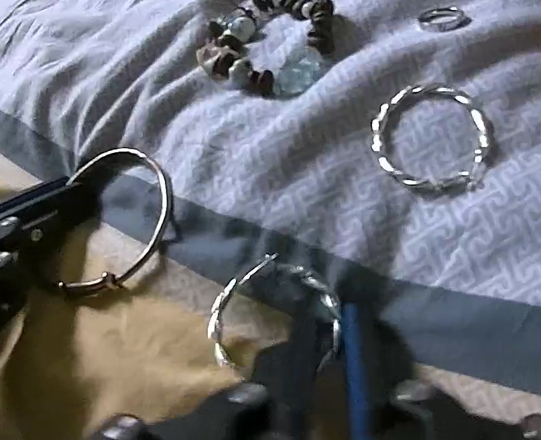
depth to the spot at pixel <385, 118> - 13.2 centimeters
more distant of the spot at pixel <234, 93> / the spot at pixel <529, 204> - the spot at pixel <234, 93>
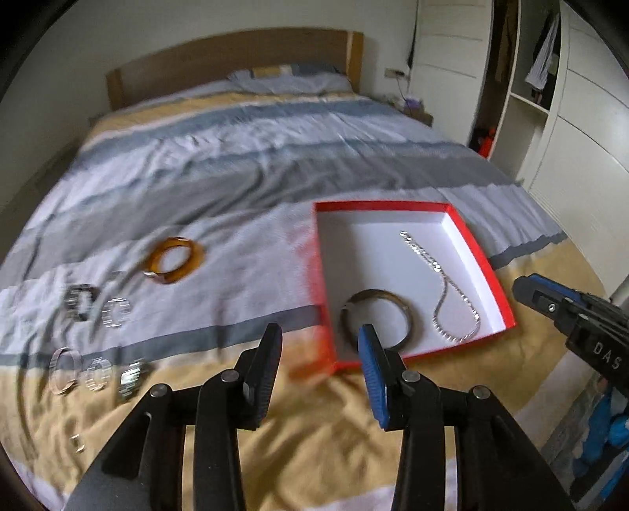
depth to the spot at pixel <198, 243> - 29.9 centimeters
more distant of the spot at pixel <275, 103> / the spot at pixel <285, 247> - the spot at pixel <275, 103>
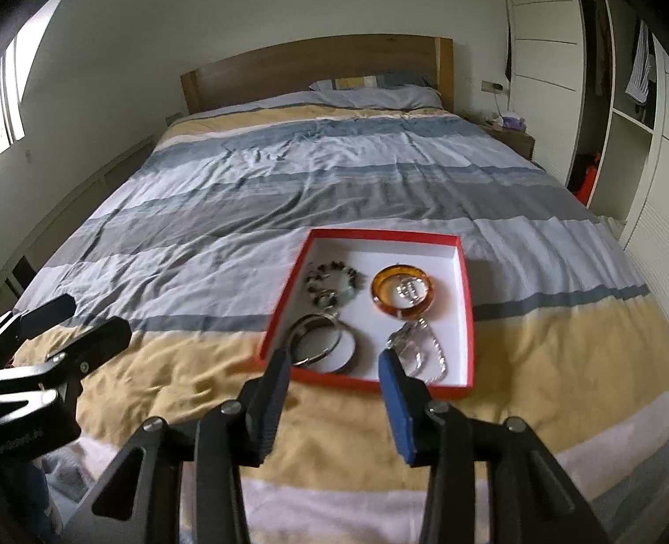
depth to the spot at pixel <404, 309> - 29.2 centimeters
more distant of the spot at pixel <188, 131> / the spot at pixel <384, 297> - the spot at pixel <188, 131>
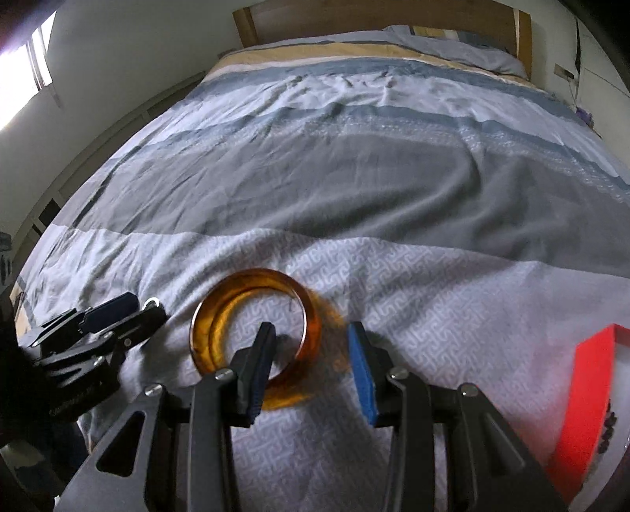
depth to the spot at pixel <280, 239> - 15.6 centimeters
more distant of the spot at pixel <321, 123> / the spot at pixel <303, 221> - the spot at pixel <321, 123>
